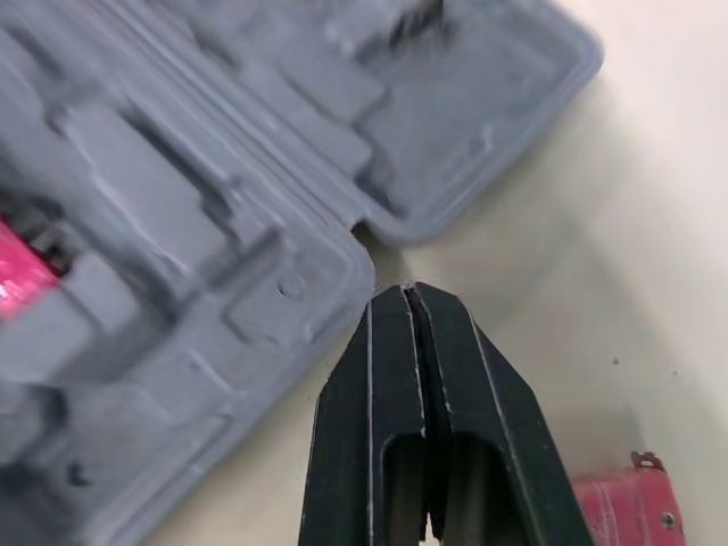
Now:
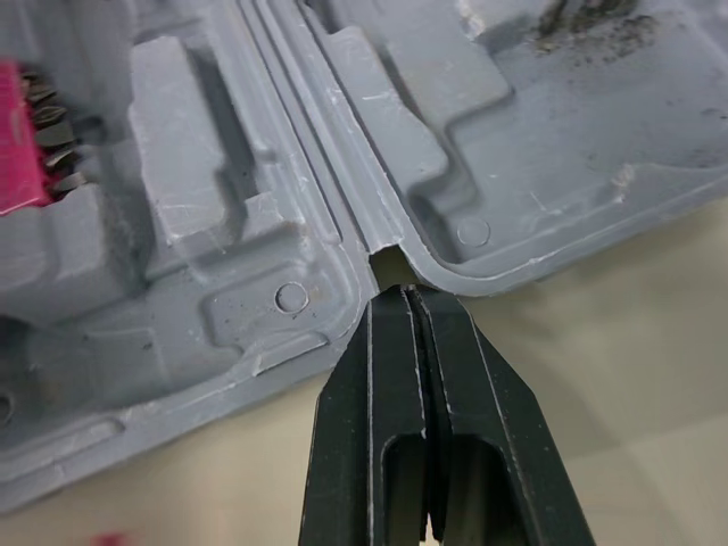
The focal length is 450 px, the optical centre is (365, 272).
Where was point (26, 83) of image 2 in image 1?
out of view
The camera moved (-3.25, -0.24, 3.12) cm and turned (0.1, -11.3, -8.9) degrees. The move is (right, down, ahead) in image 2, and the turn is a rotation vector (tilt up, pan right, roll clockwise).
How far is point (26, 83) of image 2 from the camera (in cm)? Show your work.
Same point in image 1: out of view, so can't triangulate
Estimated depth ≈ 11.7 cm
